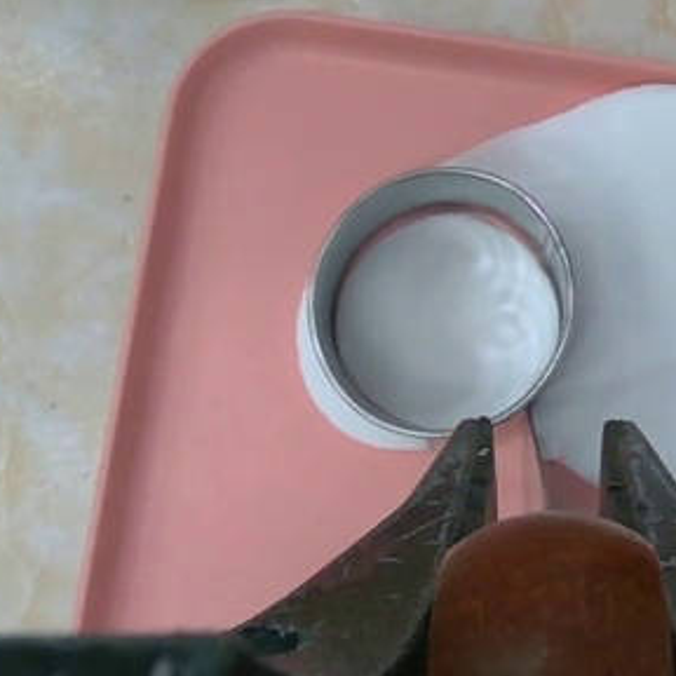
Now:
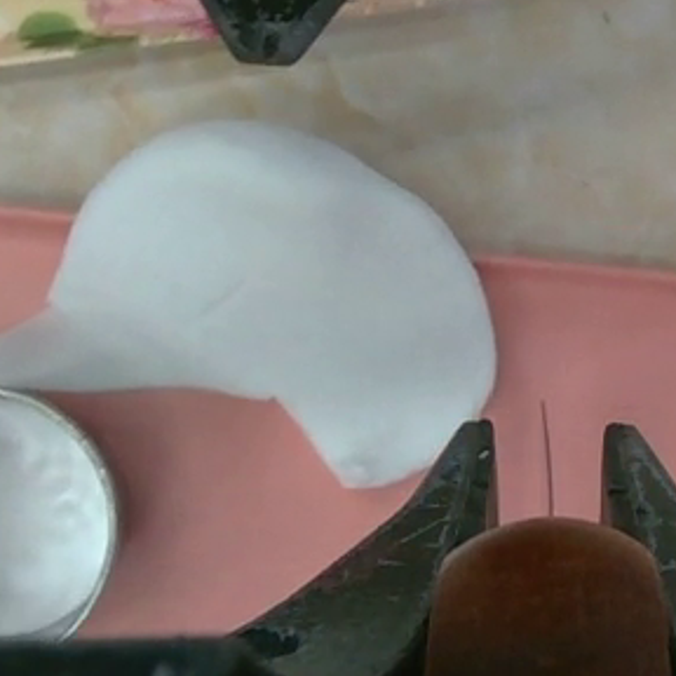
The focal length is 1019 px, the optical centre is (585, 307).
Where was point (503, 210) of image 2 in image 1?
out of view
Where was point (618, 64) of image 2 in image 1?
out of view
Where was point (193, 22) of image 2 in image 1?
out of view
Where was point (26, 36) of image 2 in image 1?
out of view
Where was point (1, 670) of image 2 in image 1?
on the gripper
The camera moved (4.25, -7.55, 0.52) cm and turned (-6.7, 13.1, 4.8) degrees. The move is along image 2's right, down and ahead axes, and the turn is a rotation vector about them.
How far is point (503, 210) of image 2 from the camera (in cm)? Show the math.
Match in image 1: out of view, so can't triangulate
Depth: about 32.2 cm
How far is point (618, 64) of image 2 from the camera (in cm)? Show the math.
Match in image 1: out of view, so can't triangulate
Depth: about 33.7 cm
